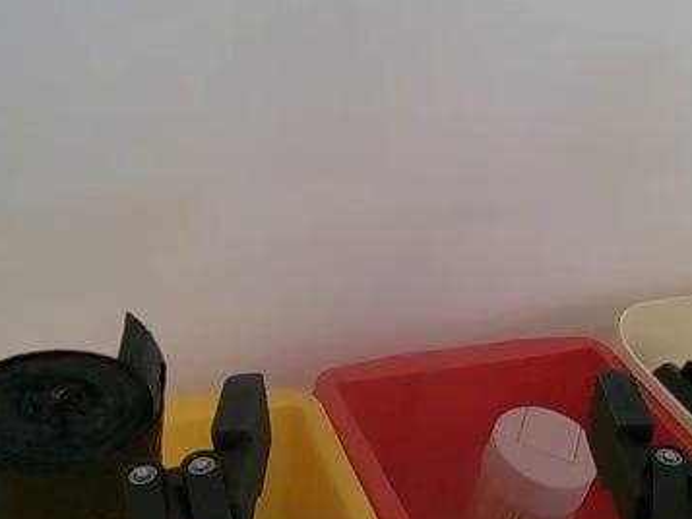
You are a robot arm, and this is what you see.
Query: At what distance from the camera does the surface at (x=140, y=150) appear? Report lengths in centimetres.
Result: approx. 34.0 cm
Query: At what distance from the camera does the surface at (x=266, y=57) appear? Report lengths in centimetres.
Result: approx. 33.8 cm
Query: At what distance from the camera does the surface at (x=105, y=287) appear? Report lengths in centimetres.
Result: approx. 36.8 cm
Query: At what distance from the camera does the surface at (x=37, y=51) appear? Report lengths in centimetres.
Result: approx. 30.6 cm
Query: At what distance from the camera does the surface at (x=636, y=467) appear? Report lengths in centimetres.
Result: approx. 14.4 cm
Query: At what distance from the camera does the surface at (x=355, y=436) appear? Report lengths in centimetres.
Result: approx. 34.1 cm
